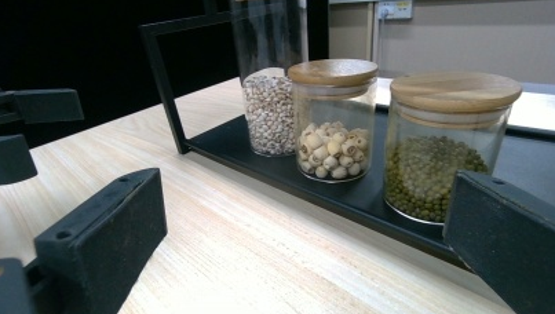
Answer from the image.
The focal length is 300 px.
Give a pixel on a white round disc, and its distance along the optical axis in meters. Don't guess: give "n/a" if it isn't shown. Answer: n/a
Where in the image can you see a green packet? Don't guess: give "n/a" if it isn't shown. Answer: n/a
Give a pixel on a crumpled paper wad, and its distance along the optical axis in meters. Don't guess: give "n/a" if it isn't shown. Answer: n/a
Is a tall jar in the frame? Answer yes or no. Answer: Yes.
